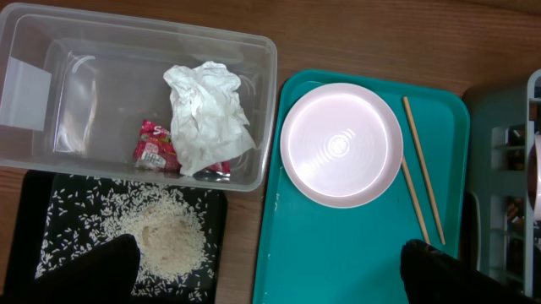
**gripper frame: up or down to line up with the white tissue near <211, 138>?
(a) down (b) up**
a

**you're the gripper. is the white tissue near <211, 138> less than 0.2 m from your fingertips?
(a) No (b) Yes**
a

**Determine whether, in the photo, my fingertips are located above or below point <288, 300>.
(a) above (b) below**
a

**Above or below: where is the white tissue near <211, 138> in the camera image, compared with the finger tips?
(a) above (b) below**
a

